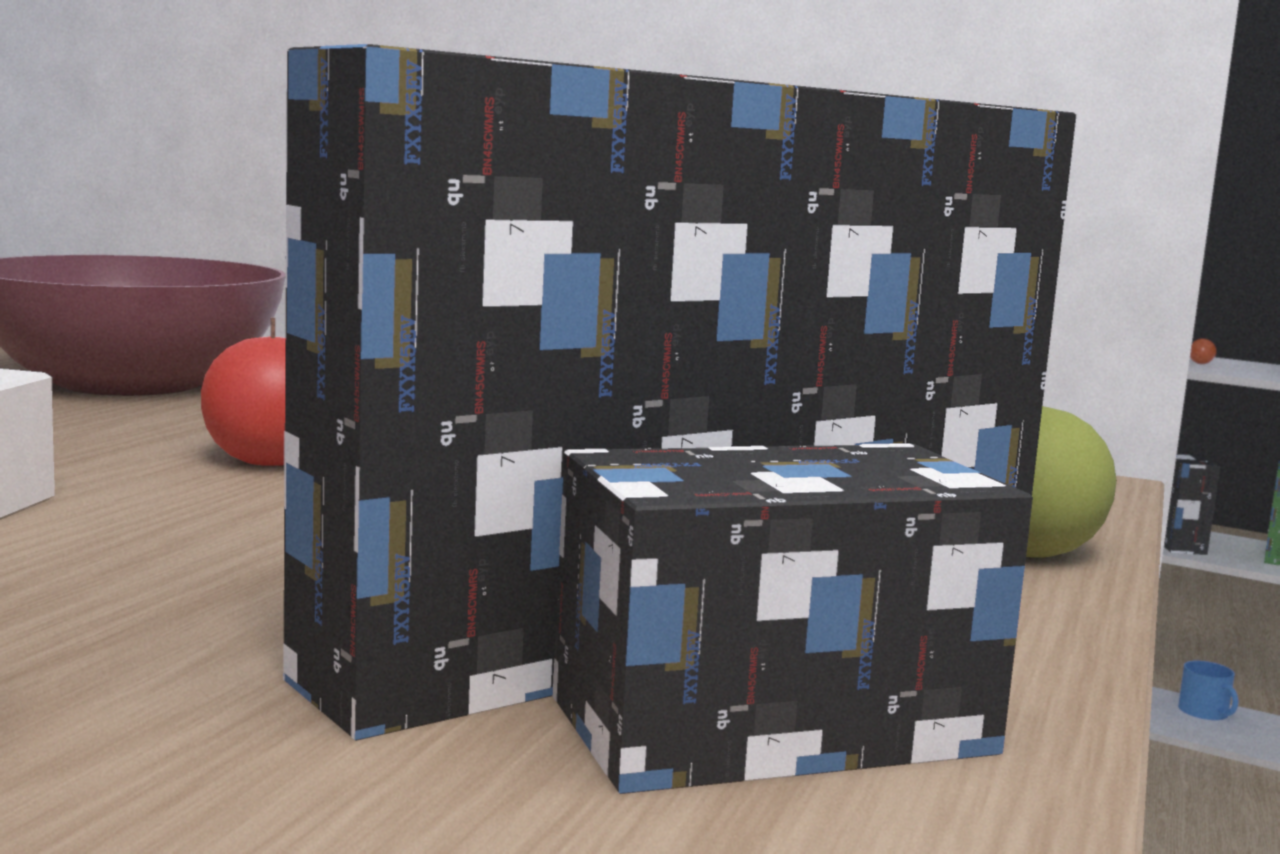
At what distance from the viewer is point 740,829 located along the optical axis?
35.4 centimetres

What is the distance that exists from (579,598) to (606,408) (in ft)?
0.194

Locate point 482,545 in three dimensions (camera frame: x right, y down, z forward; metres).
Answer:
(-0.046, 0.034, 0.403)

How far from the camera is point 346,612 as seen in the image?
38.8 centimetres

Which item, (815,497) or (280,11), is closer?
(815,497)

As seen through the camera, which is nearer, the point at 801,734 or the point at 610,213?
the point at 801,734

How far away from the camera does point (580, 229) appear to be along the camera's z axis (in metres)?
0.402

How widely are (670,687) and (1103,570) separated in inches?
11.94

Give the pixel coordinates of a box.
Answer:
(784, 610)

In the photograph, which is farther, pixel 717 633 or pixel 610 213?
pixel 610 213

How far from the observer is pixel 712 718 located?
37.2 cm

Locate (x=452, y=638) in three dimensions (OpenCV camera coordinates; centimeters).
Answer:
(-5.4, 6.1, 40.3)

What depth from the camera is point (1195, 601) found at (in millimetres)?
3160

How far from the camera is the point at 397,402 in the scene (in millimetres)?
378

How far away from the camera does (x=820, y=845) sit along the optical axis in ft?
1.141

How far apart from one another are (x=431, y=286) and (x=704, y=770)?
0.150 meters

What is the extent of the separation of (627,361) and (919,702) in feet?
0.431

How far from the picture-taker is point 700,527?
0.359 m
